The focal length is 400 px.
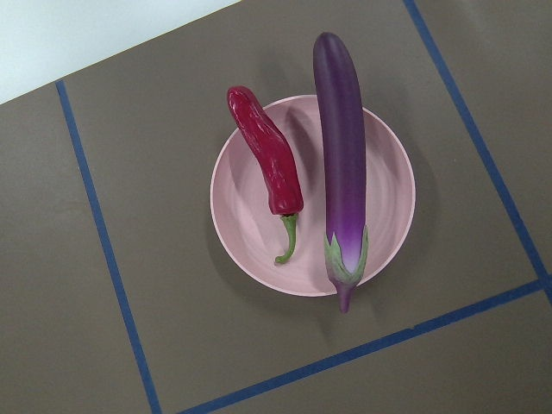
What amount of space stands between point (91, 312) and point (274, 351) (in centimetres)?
20.2

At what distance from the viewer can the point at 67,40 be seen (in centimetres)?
59.6

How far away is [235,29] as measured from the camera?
46.1 cm

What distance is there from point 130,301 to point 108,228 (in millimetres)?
84

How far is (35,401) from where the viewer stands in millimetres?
425

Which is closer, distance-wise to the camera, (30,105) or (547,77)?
(547,77)

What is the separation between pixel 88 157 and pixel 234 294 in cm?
23.1

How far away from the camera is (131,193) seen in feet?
1.47

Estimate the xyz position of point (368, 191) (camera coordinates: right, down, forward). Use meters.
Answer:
(0.095, -0.018, 0.411)

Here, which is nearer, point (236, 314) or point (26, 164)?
point (236, 314)

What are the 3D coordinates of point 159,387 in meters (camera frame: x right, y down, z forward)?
(-0.119, 0.184, 0.411)

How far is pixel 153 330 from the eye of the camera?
42.0 centimetres

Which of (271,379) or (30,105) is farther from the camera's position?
(30,105)

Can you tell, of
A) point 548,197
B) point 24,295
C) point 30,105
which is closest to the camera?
point 548,197

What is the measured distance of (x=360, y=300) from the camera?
39.9 cm

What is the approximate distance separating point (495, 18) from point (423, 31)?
7.5 centimetres

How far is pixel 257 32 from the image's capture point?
45.6 centimetres

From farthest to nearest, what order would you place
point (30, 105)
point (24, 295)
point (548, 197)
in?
1. point (30, 105)
2. point (24, 295)
3. point (548, 197)

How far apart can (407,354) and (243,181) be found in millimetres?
237

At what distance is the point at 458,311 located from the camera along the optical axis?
0.39 metres

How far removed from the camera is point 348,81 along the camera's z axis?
362 mm

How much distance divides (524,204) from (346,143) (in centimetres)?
19.2

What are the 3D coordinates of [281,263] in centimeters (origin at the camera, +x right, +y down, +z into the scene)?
(0.6, 5.6, 40.7)
